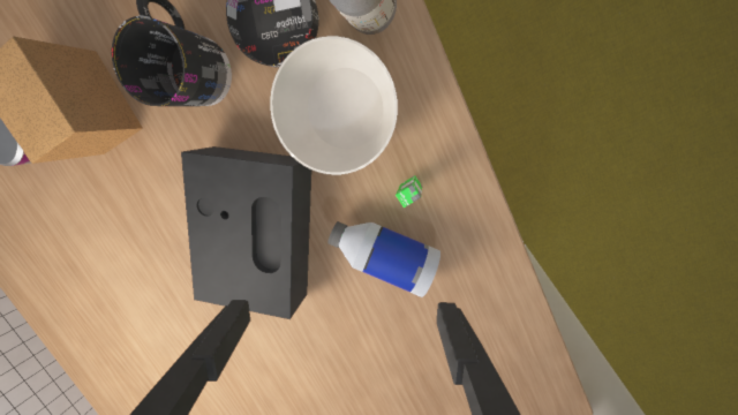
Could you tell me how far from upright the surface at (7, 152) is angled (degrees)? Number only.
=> 90
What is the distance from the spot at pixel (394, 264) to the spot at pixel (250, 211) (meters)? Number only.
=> 0.178
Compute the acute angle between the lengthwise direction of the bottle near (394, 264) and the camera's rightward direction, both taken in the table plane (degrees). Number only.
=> 20
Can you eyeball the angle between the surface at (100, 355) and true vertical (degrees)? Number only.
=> 90
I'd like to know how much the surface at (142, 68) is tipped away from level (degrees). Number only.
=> 89
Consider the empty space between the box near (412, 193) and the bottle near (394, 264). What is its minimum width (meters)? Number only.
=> 0.041
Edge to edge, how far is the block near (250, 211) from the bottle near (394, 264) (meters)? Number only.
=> 0.037
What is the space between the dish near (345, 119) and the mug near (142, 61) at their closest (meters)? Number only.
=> 0.080
